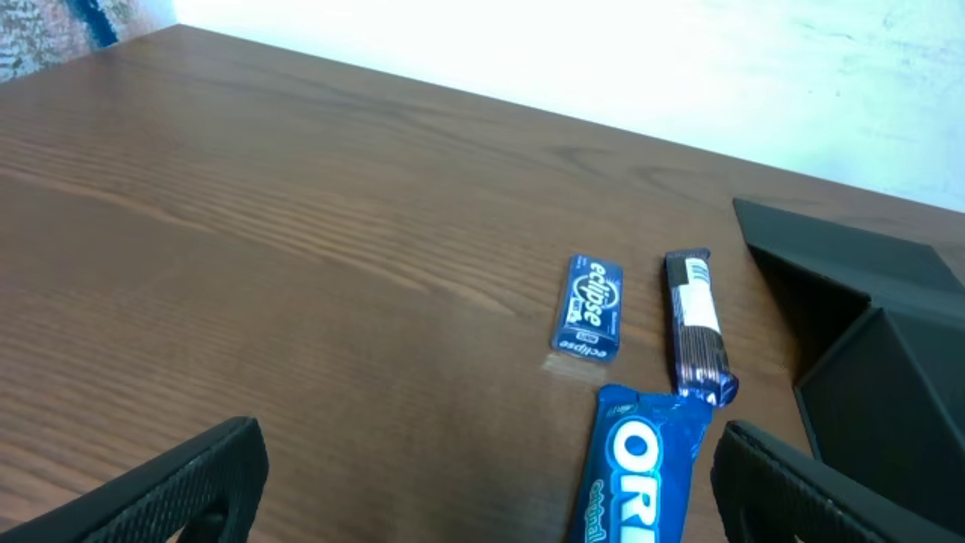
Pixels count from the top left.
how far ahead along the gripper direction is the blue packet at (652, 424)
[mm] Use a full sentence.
To be level with the blue packet at (652, 424), the gripper must still advance 108 mm.
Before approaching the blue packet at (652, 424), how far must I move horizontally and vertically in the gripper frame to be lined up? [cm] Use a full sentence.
The in-plane displacement from the gripper axis to the blue packet at (652, 424) amounts to 8.0 cm right and 9.6 cm down.
